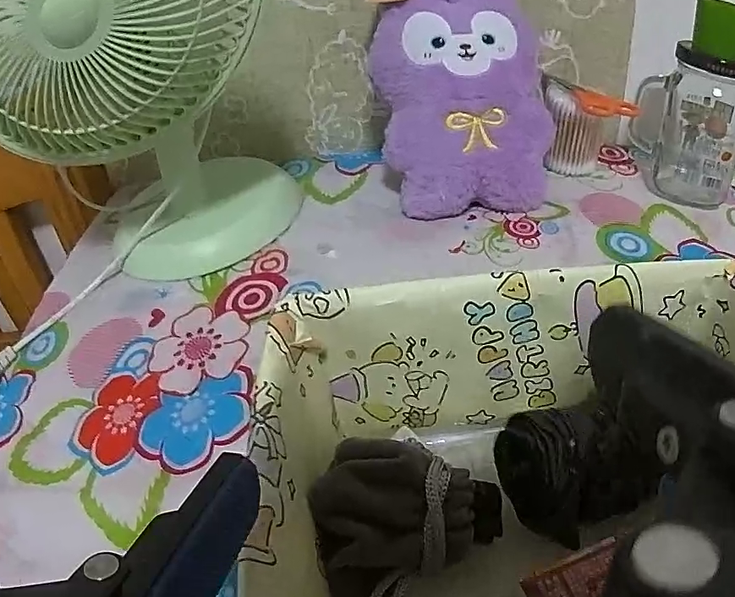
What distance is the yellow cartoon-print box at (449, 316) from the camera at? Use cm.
19.2 centimetres, roughly.
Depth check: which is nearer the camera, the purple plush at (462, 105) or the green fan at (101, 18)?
The closer one is the green fan.
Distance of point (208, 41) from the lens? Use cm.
Maybe 26.8 centimetres.
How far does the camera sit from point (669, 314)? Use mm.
It's about 195 millimetres away.
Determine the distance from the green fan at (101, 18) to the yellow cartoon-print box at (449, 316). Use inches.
9.4 inches or so.
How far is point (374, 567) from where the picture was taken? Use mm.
Estimated at 157 millimetres.
